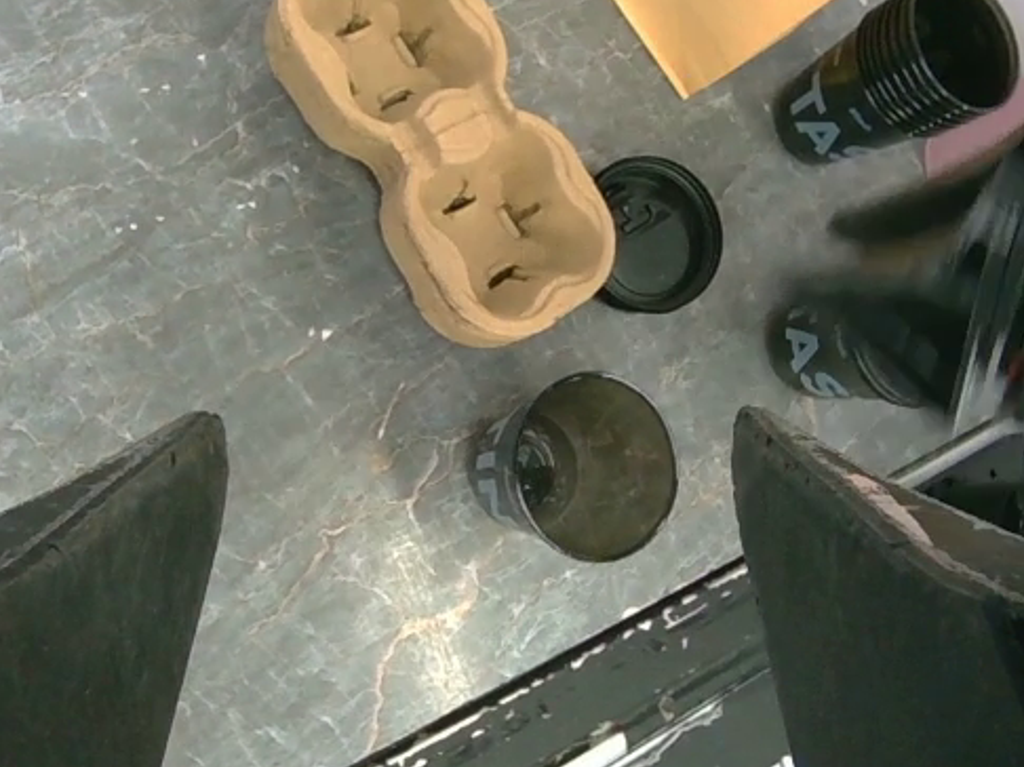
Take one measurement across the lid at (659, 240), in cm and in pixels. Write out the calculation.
Physical span ≈ 9.3 cm
Edges: (658, 156), (661, 312)
Span in pixels = sqrt((661 - 658)^2 + (312 - 156)^2) = 156 px
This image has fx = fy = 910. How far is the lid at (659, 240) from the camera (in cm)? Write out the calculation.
Distance from the camera = focal length * physical span / span in pixels = 910 * 9.3 / 156 = 54.2 cm
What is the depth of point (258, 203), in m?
0.484
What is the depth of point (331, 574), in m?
0.465
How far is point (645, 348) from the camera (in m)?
0.561
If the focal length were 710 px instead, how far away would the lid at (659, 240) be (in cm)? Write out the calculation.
Distance from the camera = focal length * physical span / span in pixels = 710 * 9.3 / 156 = 42.3 cm
